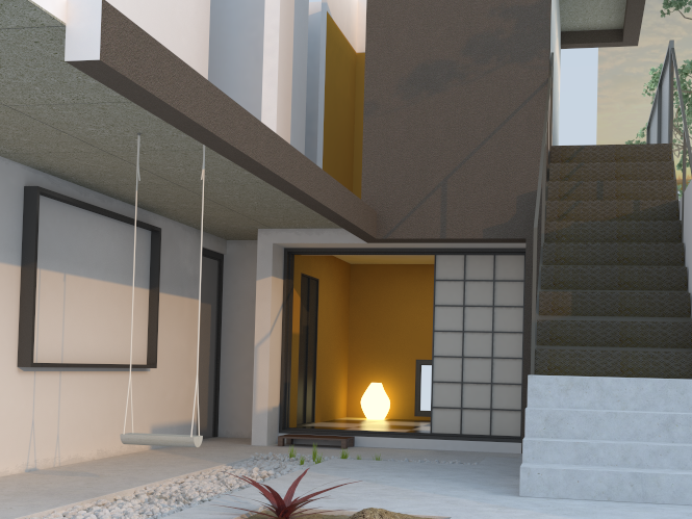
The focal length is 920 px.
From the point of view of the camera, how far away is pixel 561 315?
686 cm

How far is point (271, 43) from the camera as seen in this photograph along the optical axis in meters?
9.64

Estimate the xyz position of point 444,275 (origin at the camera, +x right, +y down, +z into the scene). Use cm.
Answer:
(101, 16, 937)

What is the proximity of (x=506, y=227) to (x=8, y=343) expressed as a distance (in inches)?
173

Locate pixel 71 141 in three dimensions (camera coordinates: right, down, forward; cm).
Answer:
(-172, -73, 599)

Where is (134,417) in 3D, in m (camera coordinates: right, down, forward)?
(-1.88, 1.41, 8.24)

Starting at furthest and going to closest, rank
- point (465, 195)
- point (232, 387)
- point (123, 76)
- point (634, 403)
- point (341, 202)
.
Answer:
point (232, 387) → point (465, 195) → point (341, 202) → point (634, 403) → point (123, 76)

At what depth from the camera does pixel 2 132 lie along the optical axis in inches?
229

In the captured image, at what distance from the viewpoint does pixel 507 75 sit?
8666mm

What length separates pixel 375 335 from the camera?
12233 mm

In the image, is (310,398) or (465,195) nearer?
(465,195)

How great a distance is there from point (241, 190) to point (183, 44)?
8.61 ft

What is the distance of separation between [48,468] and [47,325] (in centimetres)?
107

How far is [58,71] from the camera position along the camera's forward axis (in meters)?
4.55

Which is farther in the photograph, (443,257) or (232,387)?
(232,387)

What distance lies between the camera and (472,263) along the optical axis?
9.32 m

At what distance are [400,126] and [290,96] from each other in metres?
1.63

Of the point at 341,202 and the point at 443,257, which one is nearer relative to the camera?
the point at 341,202

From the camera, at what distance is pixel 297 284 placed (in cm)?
1015

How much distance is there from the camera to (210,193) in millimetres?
7596

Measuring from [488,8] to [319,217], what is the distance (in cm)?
253

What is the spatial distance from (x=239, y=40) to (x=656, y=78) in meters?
6.85

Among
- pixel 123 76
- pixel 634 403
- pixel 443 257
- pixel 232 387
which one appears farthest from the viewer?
pixel 232 387
